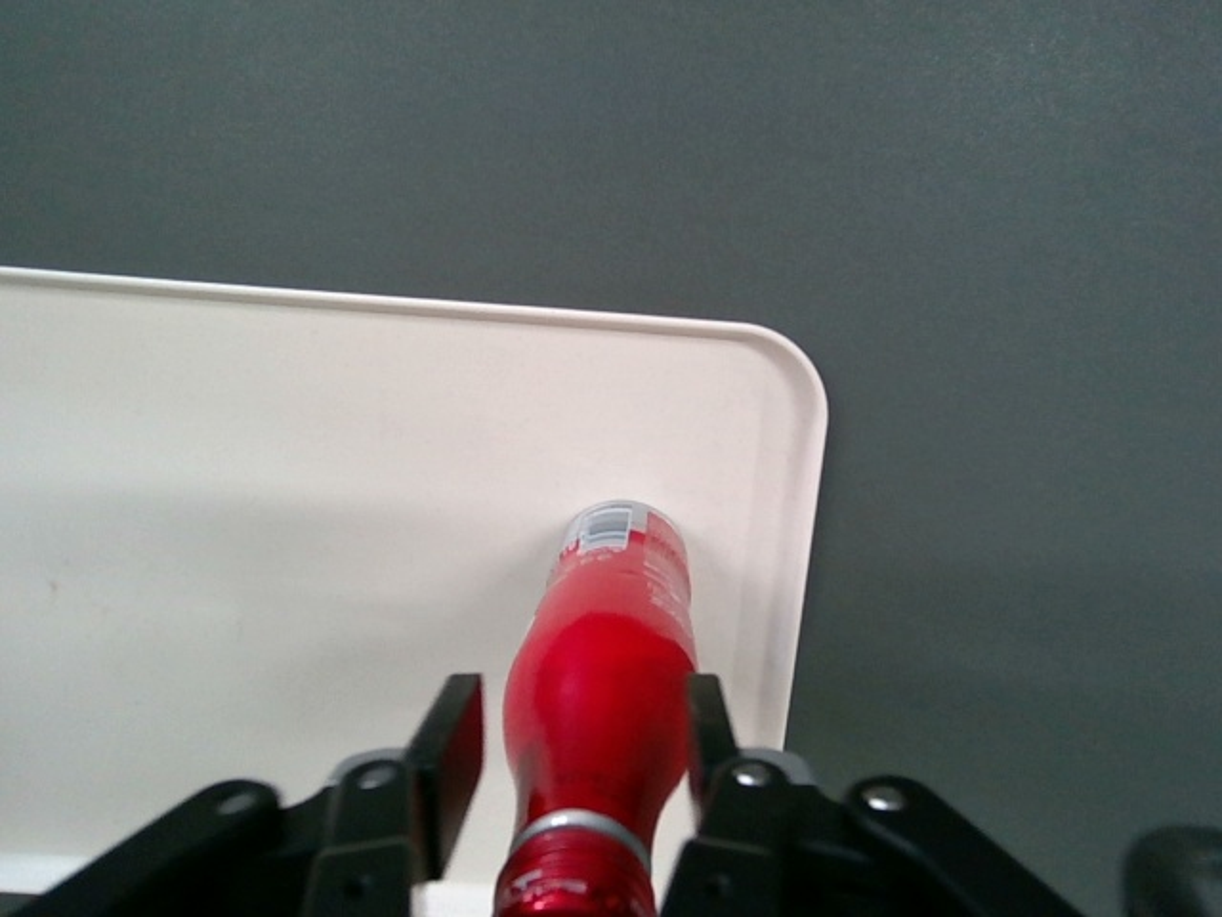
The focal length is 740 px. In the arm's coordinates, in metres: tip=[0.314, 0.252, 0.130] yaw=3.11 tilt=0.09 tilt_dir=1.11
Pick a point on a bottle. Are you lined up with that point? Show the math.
Bottle: pixel (596, 688)
Spot straight below the gripper: (573, 712)
Offset right in the picture ≈ 0.005 m
Offset up in the picture ≈ 0.007 m
Picture right, in the arm's axes = (cos(yaw), sin(yaw)) = (cos(3.11), sin(3.11)) = (-1.000, 0.032)
Picture up, in the arm's axes = (-sin(yaw), cos(yaw)) = (-0.032, -1.000)
Move = offset right × picture right + offset up × picture up = 0.005 × (-1.000, 0.032) + 0.007 × (-0.032, -1.000) = (-0.005, -0.007) m
Target = tip + move = (0.314, 0.252) + (-0.005, -0.007) = (0.309, 0.245) m
Length of the move = √((-0.005)² + (-0.007)²) = 0.009 m
Lined up (within 0.02 m)? 0.009 < 0.02, so yes
